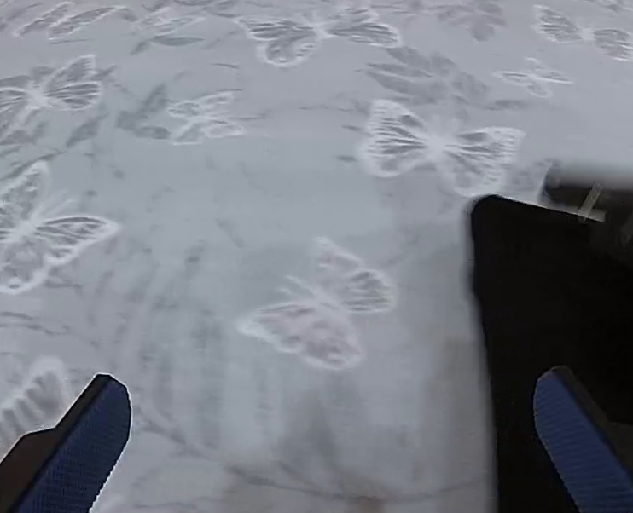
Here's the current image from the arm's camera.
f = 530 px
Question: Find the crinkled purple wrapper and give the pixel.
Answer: no crinkled purple wrapper visible

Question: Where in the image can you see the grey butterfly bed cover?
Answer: [162, 182]

